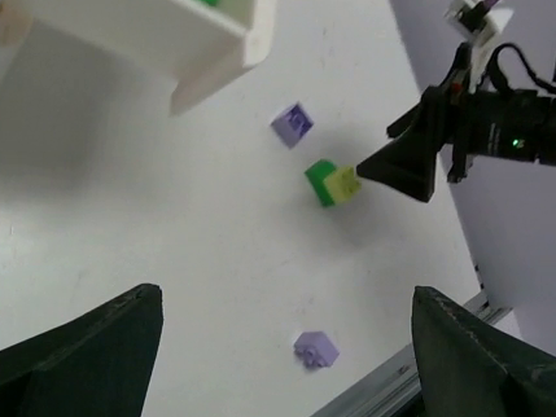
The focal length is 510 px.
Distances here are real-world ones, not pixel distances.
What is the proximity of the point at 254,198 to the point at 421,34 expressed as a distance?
440mm

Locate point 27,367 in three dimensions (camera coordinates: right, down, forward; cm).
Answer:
(-4.2, 2.7, 8.5)

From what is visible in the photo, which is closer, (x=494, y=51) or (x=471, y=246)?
(x=494, y=51)

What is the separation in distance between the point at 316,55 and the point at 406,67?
0.185 meters

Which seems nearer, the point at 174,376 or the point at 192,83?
the point at 192,83

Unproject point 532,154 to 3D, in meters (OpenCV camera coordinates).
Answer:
(0.206, -0.044, 0.403)

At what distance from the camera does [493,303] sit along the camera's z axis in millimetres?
796

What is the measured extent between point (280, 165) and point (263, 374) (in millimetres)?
220

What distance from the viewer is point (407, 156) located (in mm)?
445

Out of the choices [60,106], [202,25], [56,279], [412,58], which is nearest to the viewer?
[202,25]

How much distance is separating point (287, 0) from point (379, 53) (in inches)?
6.53

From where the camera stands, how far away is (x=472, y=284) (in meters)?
0.741

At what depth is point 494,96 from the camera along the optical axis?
410 mm

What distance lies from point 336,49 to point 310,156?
16.4 centimetres

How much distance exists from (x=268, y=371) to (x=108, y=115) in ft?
0.906

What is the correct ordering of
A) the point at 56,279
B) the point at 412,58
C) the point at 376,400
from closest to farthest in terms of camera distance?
the point at 56,279 → the point at 376,400 → the point at 412,58

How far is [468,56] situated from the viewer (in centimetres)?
41.4

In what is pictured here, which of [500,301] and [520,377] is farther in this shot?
[500,301]

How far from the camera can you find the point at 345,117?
64.0 cm

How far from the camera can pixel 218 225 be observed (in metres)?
0.490

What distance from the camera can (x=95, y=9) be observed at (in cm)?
24.8

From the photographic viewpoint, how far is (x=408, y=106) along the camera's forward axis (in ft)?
2.410

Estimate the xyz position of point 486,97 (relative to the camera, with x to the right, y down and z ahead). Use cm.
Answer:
(17.0, -9.0, 41.0)
